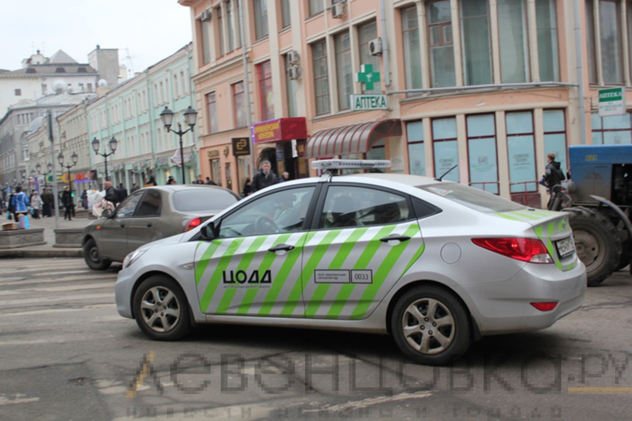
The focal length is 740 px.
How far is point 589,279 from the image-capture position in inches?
377

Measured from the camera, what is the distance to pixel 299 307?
6.39 meters

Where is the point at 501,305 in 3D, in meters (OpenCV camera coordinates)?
(1.39, 0.71, 5.57)

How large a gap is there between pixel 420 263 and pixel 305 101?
2628 centimetres

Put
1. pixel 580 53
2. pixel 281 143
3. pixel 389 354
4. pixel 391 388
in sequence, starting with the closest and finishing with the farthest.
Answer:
pixel 391 388, pixel 389 354, pixel 580 53, pixel 281 143

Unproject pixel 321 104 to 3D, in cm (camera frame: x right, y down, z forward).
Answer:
(21, -442, 3102)

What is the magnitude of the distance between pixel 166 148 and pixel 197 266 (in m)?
49.9

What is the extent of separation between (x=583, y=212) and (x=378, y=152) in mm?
18053

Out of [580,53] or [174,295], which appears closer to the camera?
[174,295]

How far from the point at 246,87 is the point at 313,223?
2970cm

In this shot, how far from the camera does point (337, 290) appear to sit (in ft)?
20.3

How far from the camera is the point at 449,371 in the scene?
5688mm

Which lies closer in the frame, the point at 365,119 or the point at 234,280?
the point at 234,280

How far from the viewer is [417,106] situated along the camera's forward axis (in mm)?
25859

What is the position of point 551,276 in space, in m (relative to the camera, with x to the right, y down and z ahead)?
(1.79, 0.50, 5.63)

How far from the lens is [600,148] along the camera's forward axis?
10.1 m

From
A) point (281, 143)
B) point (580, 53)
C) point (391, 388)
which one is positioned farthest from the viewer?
point (281, 143)

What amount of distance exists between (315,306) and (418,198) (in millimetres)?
1278

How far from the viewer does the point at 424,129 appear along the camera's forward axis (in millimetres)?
25703

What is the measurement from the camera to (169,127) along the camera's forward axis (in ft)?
87.7

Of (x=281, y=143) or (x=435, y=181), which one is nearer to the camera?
(x=435, y=181)

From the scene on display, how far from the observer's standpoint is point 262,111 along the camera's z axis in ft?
117

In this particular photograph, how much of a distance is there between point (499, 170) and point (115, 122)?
52498 millimetres
